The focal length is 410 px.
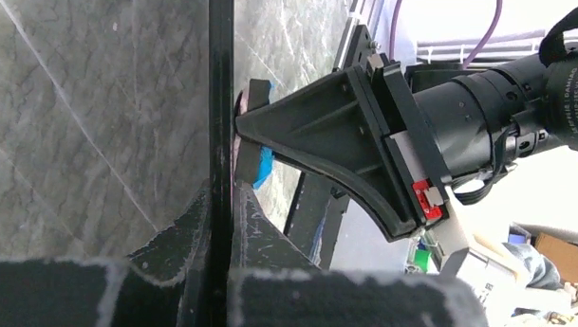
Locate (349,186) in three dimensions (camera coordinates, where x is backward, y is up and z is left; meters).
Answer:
(-0.247, -0.013, -0.035)

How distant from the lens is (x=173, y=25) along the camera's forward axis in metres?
0.257

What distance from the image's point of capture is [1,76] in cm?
17.0

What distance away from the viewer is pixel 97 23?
209 millimetres

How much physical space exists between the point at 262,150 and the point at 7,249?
0.486 feet

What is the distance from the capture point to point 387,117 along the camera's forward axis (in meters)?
0.238

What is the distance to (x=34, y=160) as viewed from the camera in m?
0.188

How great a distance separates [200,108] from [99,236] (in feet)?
0.367

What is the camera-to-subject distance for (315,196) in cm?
45.7

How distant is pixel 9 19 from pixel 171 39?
10.1 cm

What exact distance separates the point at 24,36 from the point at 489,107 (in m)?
0.240

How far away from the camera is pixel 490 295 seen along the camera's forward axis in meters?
0.202

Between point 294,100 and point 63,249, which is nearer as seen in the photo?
point 63,249

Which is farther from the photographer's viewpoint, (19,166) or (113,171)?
(113,171)

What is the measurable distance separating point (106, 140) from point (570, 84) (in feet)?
0.770

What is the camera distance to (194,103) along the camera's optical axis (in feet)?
0.922

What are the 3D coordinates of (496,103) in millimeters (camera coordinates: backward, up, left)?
(-232, 33, -112)

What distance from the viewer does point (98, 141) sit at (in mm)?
217

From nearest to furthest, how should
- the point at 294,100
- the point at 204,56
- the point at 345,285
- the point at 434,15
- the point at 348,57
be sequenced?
the point at 345,285 < the point at 294,100 < the point at 204,56 < the point at 348,57 < the point at 434,15

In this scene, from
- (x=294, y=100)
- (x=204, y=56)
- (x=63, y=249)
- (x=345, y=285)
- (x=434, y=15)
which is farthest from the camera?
(x=434, y=15)

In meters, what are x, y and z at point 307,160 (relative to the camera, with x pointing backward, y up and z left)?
(-0.248, 0.002, -0.011)

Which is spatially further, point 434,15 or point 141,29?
point 434,15

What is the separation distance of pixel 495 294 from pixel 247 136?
15.5 centimetres
